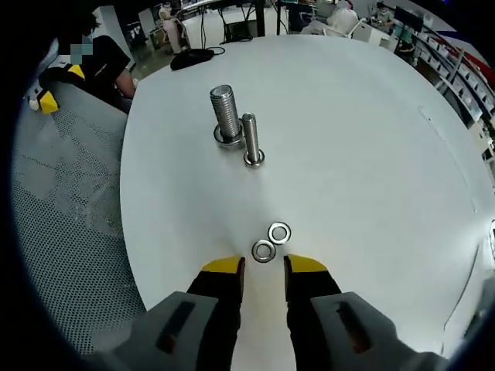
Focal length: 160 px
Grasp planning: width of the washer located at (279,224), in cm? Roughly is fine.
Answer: 2 centimeters
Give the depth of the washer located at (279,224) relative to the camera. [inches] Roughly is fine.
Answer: 5 inches
